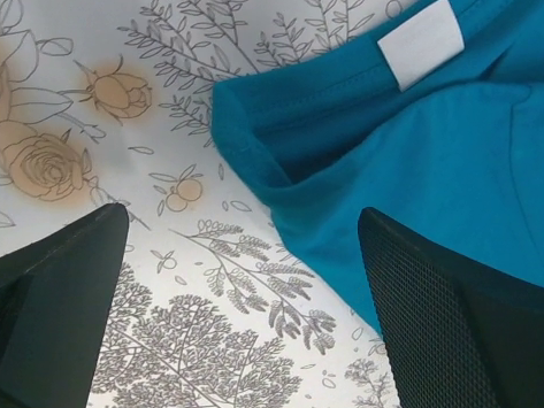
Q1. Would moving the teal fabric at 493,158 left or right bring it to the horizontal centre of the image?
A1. Left.

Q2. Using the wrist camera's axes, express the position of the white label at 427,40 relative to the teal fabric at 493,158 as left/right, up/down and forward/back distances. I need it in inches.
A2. 1.3 inches to the left, then 1.6 inches up, then 0.8 inches back.

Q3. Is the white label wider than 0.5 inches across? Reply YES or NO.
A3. YES.

